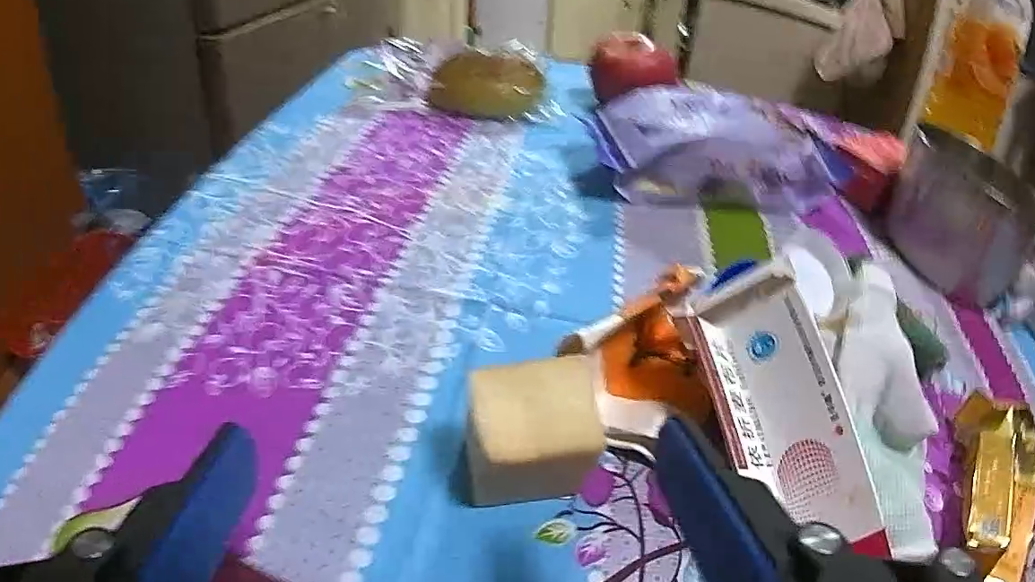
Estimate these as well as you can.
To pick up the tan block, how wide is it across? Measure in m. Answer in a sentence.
I'd estimate 0.042 m.
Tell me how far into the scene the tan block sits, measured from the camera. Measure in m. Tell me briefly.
0.163 m from the camera.
